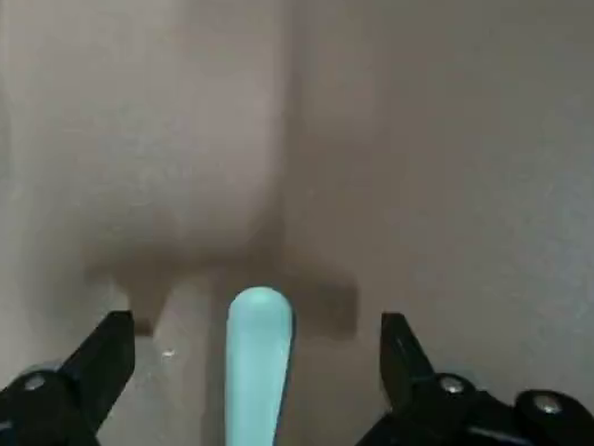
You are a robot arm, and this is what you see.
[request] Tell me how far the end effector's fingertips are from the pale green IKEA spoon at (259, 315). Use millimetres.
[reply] approximately 7 mm
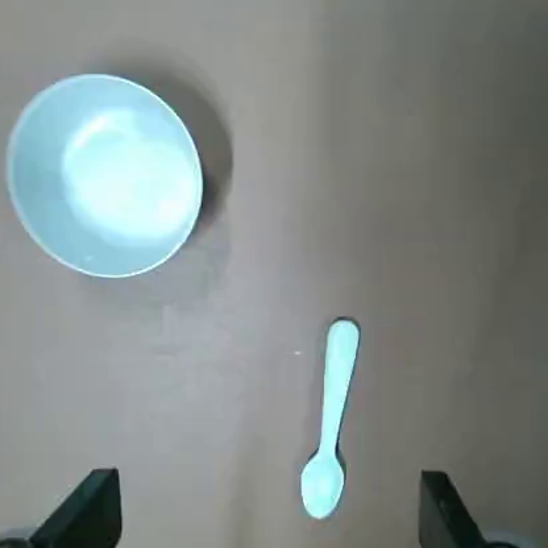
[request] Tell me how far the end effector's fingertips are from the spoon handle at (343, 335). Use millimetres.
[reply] approximately 223 mm
